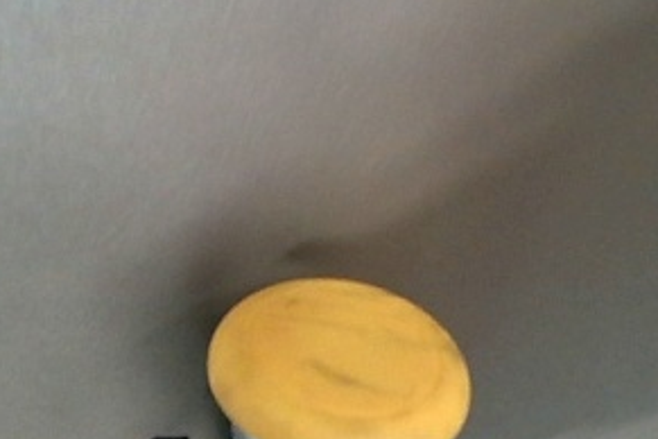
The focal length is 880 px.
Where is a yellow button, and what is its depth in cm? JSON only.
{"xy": [333, 372], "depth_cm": 13.2}
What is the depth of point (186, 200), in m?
0.148
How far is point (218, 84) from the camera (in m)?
0.139
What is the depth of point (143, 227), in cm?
15.1
